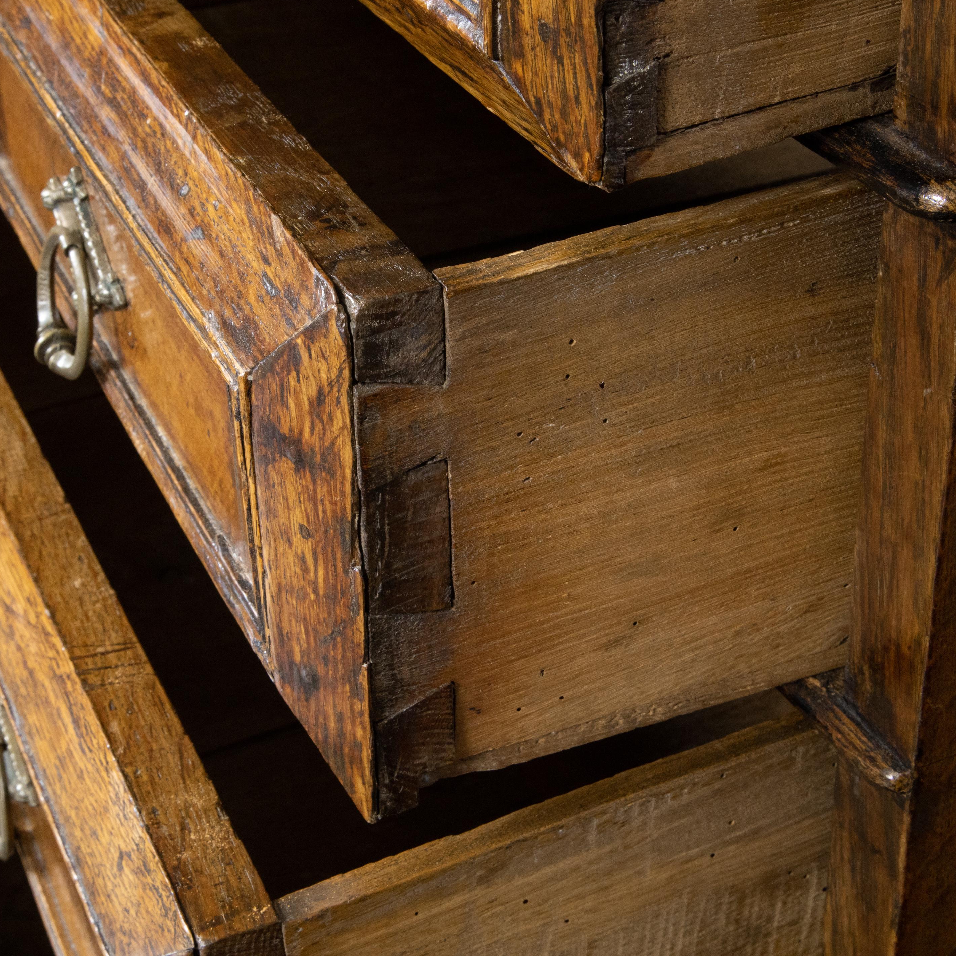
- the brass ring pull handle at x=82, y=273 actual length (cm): 7.5
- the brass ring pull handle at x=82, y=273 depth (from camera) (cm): 74.8
